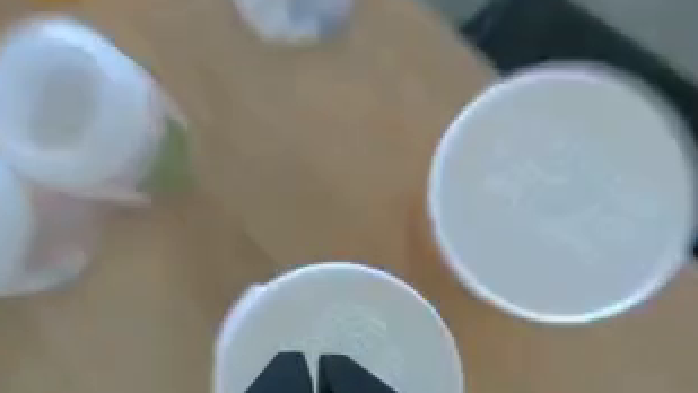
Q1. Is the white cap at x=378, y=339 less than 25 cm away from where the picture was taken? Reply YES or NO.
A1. YES.

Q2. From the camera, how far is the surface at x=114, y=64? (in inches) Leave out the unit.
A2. 5.8

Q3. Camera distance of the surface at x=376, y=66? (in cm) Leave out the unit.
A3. 20.8

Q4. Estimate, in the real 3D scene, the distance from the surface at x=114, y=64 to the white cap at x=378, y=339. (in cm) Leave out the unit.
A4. 7.7

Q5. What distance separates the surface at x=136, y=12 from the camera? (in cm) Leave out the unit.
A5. 20.9

